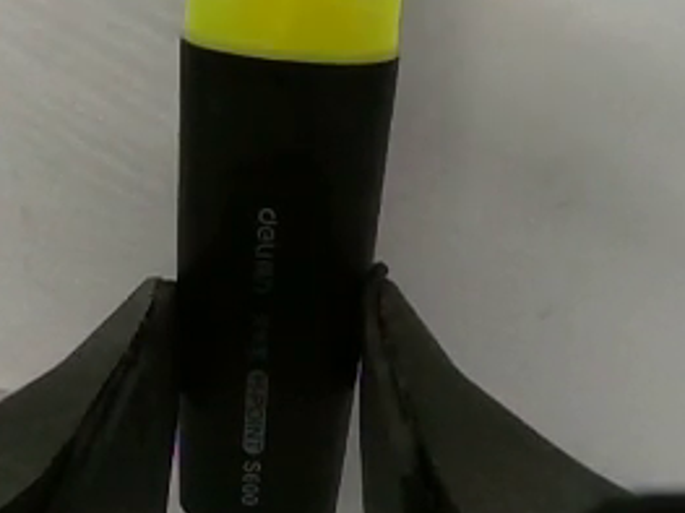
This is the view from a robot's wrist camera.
The spot at (548, 235) sits 0.21 meters from the camera.
The spot at (14, 345) has a depth from the camera of 0.23 meters.
From the camera's viewpoint, the farther of the spot at (274, 399) and the spot at (222, 24) is the spot at (274, 399).
The distance from the spot at (14, 345) to the spot at (548, 235) is 0.12 meters.
The real-world distance between the spot at (162, 345) and the spot at (274, 399) is approximately 0.02 meters.
